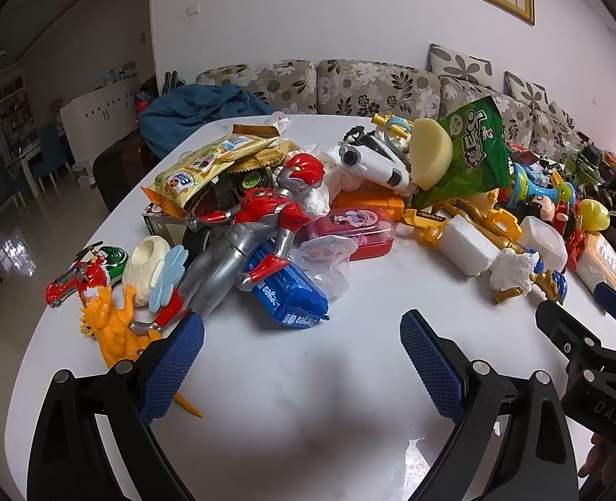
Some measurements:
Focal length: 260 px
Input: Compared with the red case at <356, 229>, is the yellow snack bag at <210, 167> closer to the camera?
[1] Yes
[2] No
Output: 1
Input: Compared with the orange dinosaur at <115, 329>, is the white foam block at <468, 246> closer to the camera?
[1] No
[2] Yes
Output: 1
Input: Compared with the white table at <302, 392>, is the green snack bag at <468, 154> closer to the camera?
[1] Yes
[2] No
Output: 2
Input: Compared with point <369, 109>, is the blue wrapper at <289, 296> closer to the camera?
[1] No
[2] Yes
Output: 2
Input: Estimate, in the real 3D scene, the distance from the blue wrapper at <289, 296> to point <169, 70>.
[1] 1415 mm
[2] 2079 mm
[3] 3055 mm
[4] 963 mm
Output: 2
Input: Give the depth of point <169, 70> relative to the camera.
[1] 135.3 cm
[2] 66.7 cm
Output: 1
